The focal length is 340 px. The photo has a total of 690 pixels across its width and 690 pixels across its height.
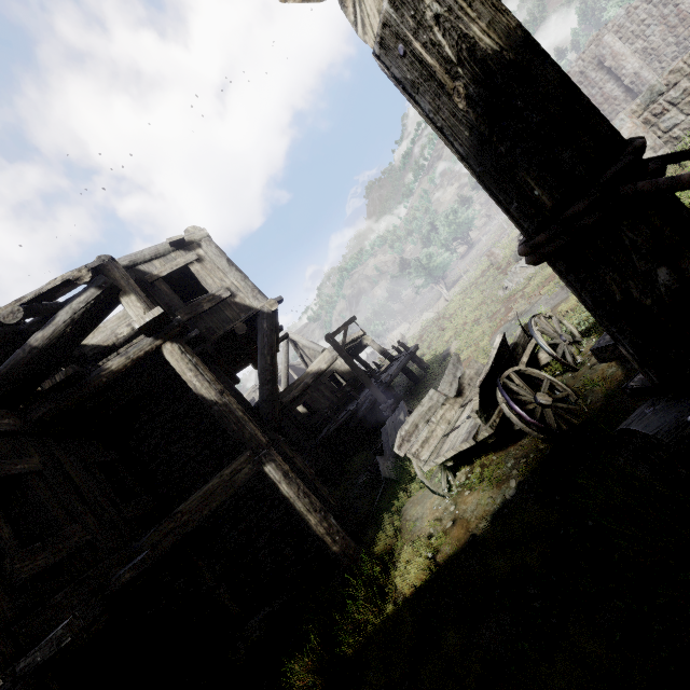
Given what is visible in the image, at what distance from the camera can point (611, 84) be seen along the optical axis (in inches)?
1053

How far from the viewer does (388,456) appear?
10258 mm

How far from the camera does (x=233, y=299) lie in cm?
893

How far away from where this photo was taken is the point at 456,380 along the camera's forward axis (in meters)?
6.68

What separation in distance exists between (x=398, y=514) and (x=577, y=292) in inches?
252

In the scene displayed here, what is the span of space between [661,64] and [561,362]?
109ft

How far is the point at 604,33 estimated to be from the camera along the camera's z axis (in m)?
25.2

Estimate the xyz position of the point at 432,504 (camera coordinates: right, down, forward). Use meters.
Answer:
(1.47, 2.65, 5.75)

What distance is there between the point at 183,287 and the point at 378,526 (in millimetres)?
8718

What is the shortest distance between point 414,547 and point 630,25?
36565 mm

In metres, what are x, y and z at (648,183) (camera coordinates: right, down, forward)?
(0.91, -0.48, 1.04)

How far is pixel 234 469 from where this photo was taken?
568cm

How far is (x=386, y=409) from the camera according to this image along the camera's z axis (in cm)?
1327

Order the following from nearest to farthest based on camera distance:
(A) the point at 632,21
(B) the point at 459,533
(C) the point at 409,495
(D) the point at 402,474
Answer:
1. (B) the point at 459,533
2. (C) the point at 409,495
3. (D) the point at 402,474
4. (A) the point at 632,21

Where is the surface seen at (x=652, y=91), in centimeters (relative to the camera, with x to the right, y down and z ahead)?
(925, -763, 1037)

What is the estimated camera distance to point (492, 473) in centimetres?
494

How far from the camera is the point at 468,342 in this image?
53.1ft

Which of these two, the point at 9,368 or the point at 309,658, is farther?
the point at 9,368

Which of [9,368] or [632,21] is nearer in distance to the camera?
[9,368]

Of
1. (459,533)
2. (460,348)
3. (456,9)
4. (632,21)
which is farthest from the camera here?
(632,21)

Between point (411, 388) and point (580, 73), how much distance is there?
29534 millimetres

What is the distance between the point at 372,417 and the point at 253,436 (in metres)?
13.9

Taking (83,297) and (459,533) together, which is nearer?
(459,533)
